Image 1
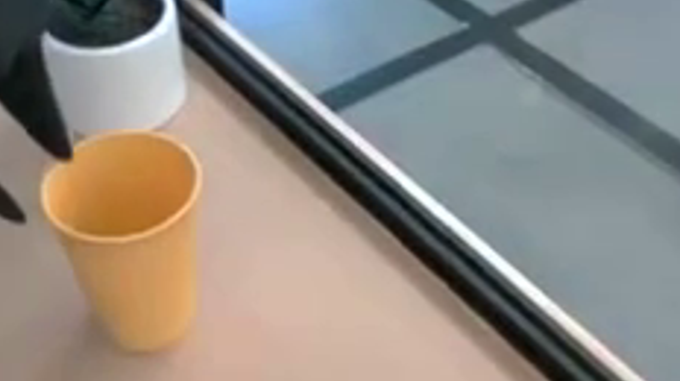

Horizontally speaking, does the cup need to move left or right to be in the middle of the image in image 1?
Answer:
right
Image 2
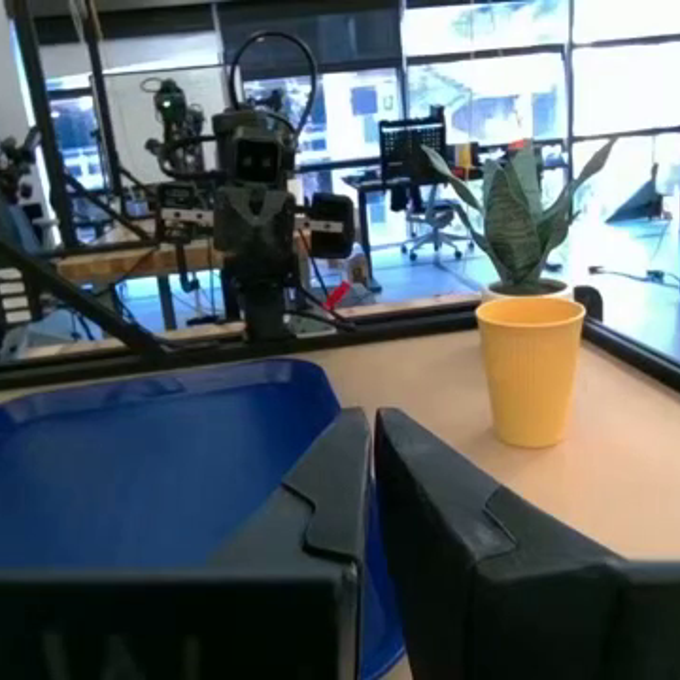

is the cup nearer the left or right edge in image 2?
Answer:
right
